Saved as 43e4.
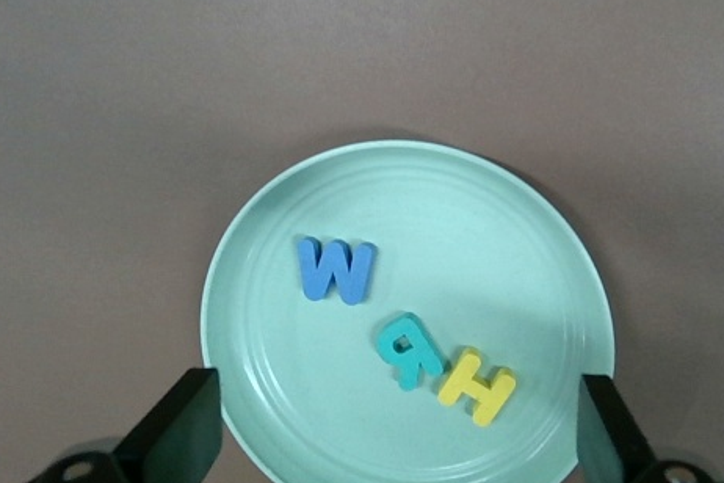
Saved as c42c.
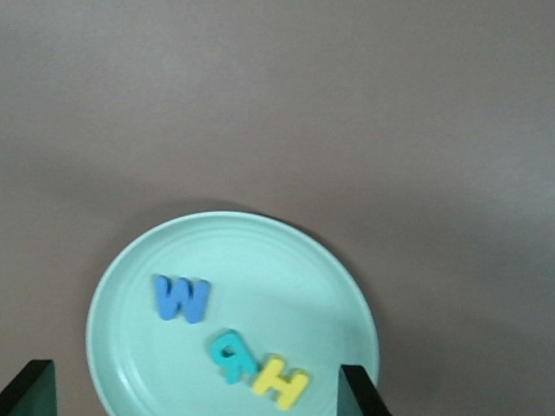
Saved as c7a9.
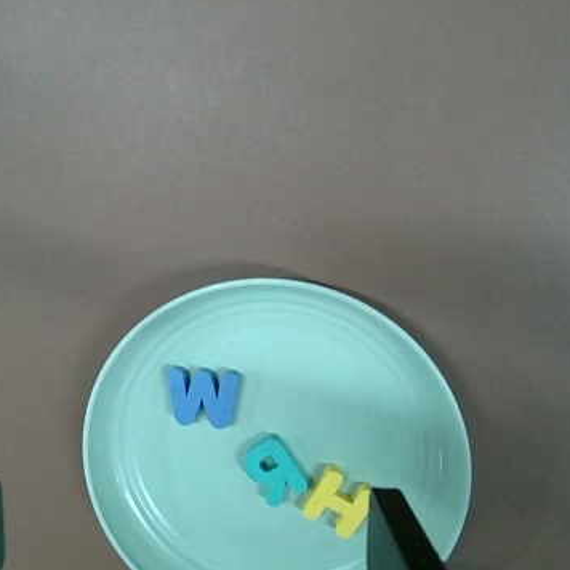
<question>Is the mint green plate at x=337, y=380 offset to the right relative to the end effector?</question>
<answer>yep</answer>
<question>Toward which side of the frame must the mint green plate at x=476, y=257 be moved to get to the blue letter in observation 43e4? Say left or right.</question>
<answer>left</answer>
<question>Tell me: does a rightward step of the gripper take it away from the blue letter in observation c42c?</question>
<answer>yep</answer>
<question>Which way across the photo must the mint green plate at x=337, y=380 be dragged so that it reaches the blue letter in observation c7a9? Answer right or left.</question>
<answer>left</answer>
